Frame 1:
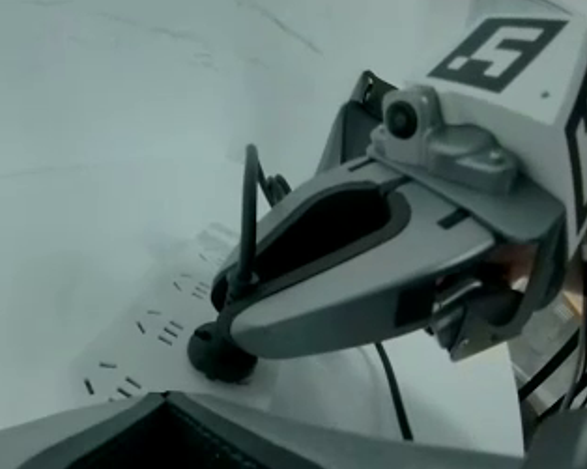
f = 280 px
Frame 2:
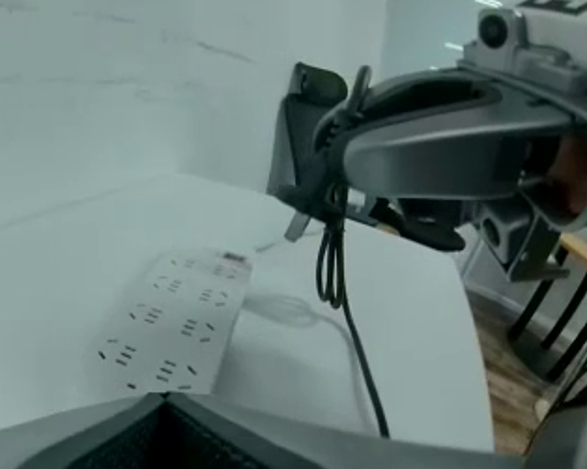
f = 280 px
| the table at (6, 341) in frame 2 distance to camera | 13 cm |
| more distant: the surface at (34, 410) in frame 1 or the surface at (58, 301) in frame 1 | the surface at (58, 301) in frame 1 |
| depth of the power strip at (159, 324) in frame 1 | 14 cm |
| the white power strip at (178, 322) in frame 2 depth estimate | 19 cm |
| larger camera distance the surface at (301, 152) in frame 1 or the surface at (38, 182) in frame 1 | the surface at (301, 152) in frame 1 |
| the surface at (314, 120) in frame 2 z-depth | 134 cm |
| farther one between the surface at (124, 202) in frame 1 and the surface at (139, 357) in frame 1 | the surface at (124, 202) in frame 1 |
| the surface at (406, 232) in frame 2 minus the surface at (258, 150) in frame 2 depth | 80 cm |
